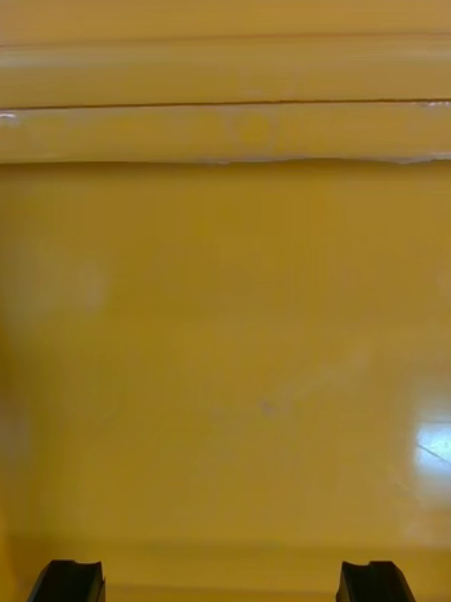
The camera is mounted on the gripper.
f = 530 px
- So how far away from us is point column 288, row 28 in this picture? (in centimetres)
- About 20.0cm from the camera.
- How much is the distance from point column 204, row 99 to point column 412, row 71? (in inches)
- About 2.3in, straight-line.
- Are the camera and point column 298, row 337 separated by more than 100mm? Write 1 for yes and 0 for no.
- 1
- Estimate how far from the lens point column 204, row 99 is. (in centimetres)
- It's about 15.1cm away.
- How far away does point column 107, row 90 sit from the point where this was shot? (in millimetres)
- Point column 107, row 90 sits about 151mm away.
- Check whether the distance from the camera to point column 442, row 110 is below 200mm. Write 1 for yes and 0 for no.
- 1
